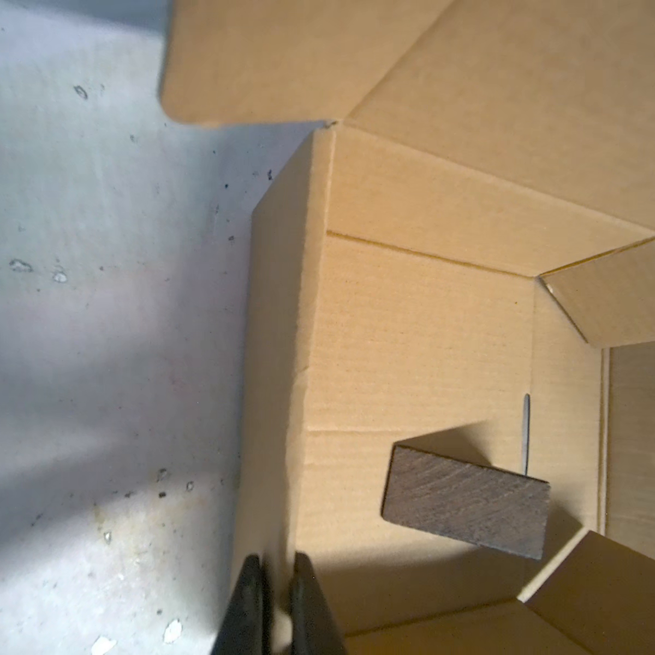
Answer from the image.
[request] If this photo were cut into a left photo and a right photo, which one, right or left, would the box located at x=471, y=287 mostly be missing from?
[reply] Left.
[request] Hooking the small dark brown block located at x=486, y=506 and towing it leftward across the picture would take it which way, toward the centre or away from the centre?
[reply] Toward the centre.
